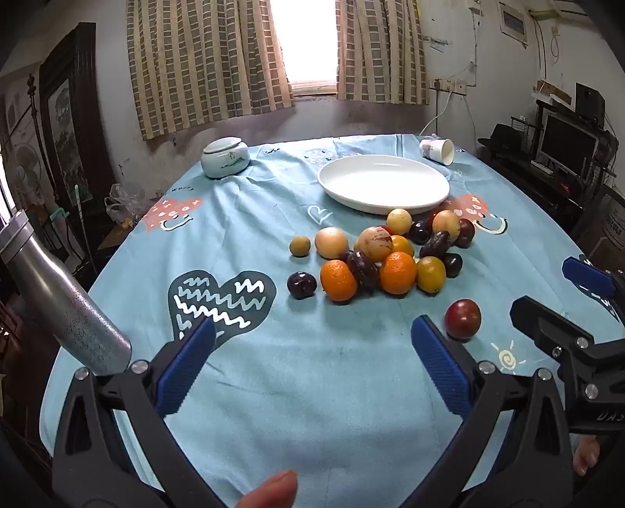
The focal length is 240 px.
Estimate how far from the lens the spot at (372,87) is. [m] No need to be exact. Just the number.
0.88

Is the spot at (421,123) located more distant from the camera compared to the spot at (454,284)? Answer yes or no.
Yes.

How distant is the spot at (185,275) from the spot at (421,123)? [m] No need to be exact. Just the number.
1.32

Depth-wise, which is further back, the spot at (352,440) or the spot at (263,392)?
spot at (263,392)

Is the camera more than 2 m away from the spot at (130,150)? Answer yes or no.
No.

